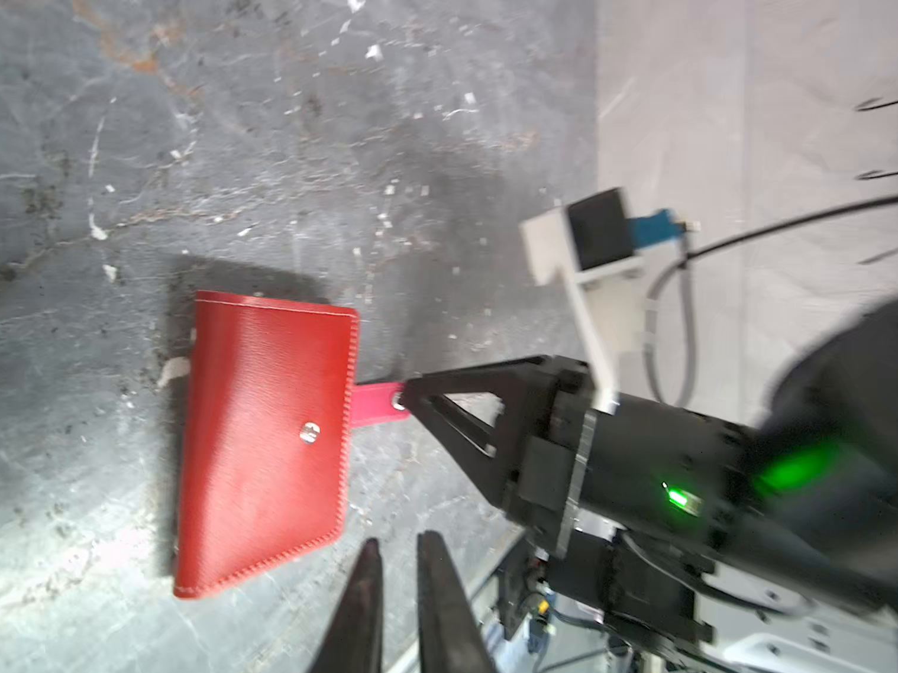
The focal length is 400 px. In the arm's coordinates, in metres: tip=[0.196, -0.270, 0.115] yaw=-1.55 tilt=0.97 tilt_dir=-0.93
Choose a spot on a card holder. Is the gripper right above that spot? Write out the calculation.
Card holder: pixel (266, 442)
Spot straight below the gripper: (223, 489)
Gap right in the picture ≈ 0.016 m
Gap up in the picture ≈ 0.014 m
Picture right, in the arm's axes = (cos(yaw), sin(yaw)) = (cos(-1.55), sin(-1.55)) = (0.021, -1.000)
Picture up, in the arm's axes = (-sin(yaw), cos(yaw)) = (1.000, 0.021)
Move = gap right × picture right + gap up × picture up = 0.016 × (0.021, -1.000) + 0.014 × (1.000, 0.021) = (0.014, -0.016) m
Target = tip + move = (0.196, -0.270) + (0.014, -0.016) = (0.210, -0.286) m
Distance to move = √(0.014² + (-0.016)²) = 0.021 m
Lined up (within 0.02 m)? 0.021 ≥ 0.02, so no
